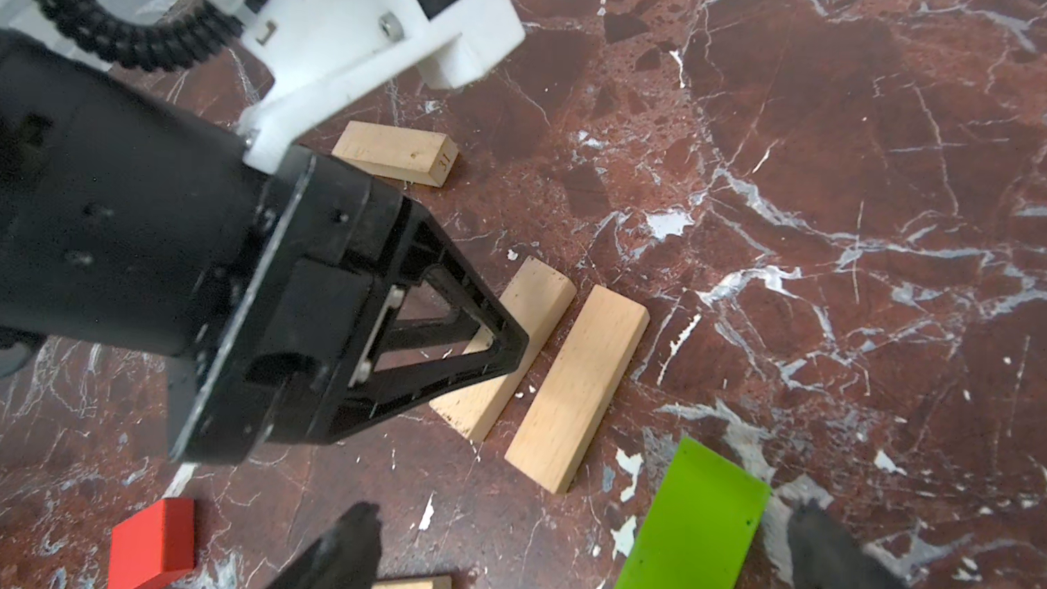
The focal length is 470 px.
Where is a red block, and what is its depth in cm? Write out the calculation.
Pixel: (154, 539)
Edge pixels: (111, 551), (193, 551)
Size in the image = 193 - 111 = 82 px
Physical size ≈ 3.5 cm
Depth = focal length × physical size / size in the image = 470 × 3.5 / 82 = 20.1 cm
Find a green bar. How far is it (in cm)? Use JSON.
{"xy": [690, 547], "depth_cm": 14.2}
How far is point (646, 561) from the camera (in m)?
0.14
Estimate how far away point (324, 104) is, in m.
0.12
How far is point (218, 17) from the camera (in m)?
0.11
